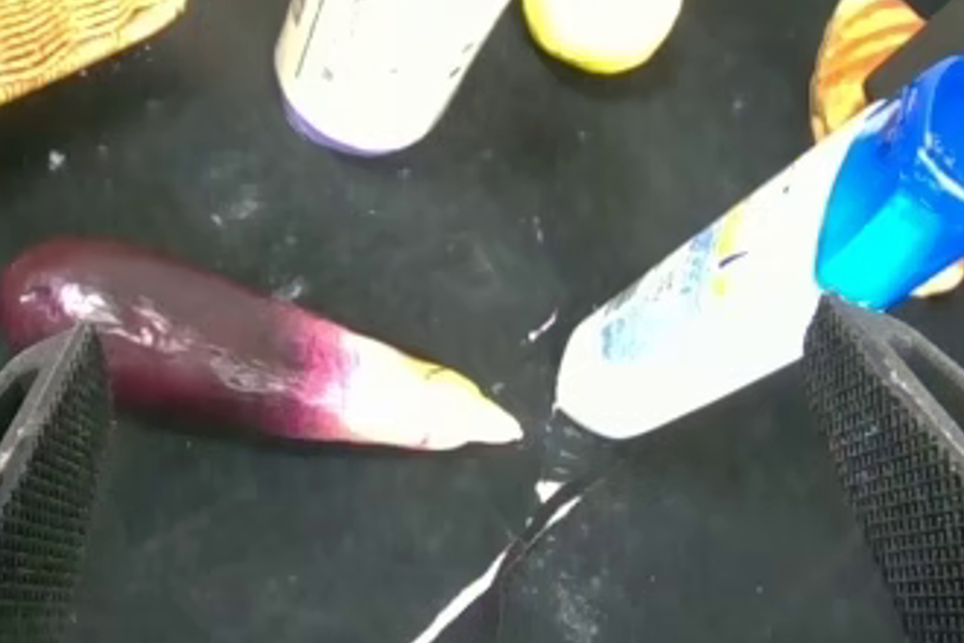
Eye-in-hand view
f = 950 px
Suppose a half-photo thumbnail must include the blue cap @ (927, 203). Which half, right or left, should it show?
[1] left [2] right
[2]
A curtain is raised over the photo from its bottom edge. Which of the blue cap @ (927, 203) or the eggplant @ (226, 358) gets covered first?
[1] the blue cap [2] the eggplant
[2]
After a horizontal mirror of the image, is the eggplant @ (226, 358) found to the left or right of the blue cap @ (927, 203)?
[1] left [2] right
[2]
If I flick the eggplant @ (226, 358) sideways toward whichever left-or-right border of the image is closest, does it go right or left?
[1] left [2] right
[1]
